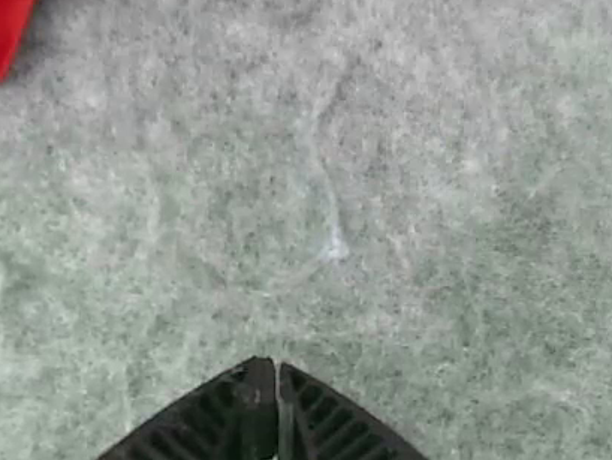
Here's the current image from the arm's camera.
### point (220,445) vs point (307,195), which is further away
point (307,195)

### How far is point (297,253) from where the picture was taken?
about 14.1 cm

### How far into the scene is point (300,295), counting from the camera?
about 14.0 cm

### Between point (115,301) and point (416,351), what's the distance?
about 6.3 cm

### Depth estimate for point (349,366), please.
about 14.0 cm

